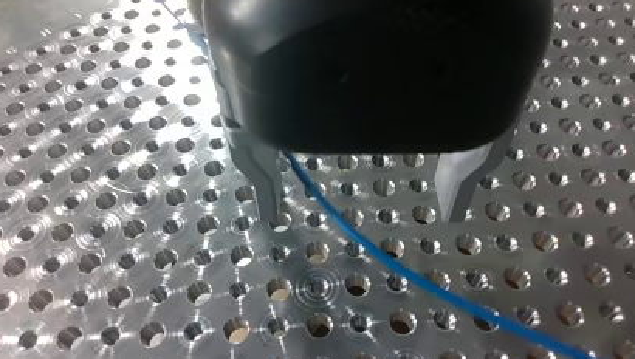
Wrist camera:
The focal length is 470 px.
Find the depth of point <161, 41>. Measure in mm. The depth is 255 millimeters.
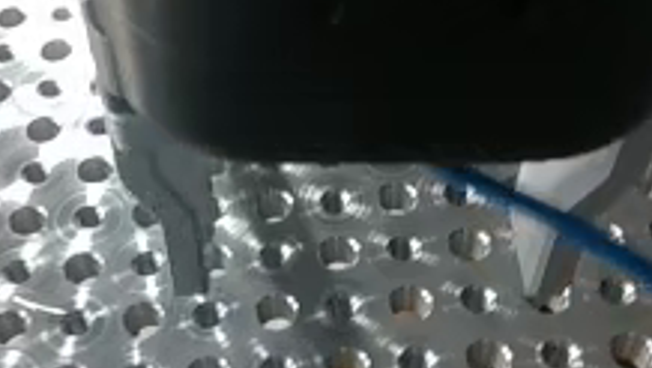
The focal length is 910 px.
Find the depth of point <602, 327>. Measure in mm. The depth is 186 millimeters.
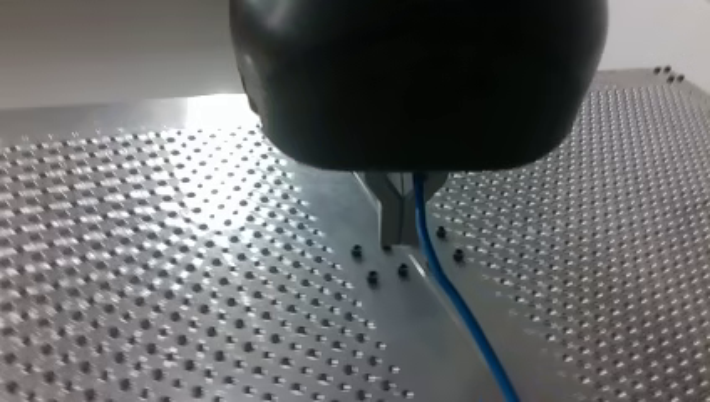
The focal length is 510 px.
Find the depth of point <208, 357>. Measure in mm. The depth is 344 millimeters.
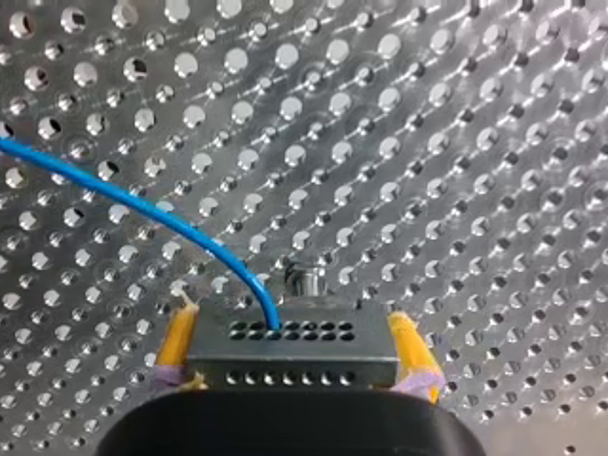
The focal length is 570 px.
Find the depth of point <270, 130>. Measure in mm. The depth is 242 millimeters.
